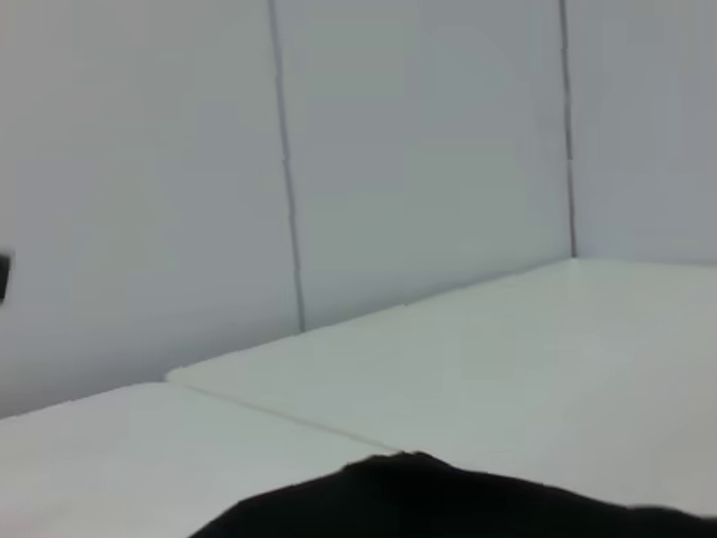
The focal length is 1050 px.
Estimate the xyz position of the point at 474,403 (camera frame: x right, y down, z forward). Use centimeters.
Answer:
(8.3, 9.6, 75.7)

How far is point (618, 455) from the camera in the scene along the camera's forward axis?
633 mm

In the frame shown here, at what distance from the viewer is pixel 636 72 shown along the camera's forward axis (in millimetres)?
1153

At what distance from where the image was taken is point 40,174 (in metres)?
0.862

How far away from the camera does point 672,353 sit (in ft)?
2.770

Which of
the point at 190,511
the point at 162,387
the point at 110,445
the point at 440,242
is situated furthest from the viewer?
the point at 440,242

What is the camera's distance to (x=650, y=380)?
775 mm

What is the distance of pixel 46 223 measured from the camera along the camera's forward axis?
0.871 meters

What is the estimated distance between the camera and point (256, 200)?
3.251 feet

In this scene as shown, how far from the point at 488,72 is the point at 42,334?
556 mm

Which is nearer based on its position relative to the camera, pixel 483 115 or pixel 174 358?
pixel 174 358

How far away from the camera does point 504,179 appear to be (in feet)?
3.878

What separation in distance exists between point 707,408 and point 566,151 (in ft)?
1.885

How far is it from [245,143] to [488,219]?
0.328 meters

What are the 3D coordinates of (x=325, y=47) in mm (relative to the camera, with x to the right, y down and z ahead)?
(-32, -215, 1014)

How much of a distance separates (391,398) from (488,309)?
0.947ft

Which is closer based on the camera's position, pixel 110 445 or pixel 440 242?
pixel 110 445

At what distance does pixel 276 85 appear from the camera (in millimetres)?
988

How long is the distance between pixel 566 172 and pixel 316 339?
1.368 feet

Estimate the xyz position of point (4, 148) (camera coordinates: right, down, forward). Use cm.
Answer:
(-28.7, -9.8, 84.1)

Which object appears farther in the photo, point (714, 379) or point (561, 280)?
point (561, 280)

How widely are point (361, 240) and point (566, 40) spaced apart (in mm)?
350

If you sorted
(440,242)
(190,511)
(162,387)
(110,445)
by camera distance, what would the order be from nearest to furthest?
1. (190,511)
2. (110,445)
3. (162,387)
4. (440,242)
